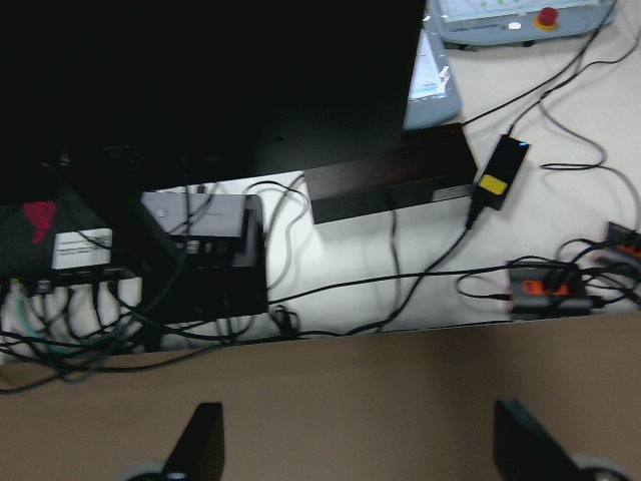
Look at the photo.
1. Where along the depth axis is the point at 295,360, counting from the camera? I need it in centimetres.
50.1 cm
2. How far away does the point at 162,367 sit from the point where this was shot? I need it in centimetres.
51.4 cm
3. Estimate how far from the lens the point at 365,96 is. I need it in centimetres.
36.2 cm
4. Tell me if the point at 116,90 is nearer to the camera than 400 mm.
yes
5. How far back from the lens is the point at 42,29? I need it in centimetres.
24.6 cm
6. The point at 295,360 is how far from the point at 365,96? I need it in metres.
0.284 m
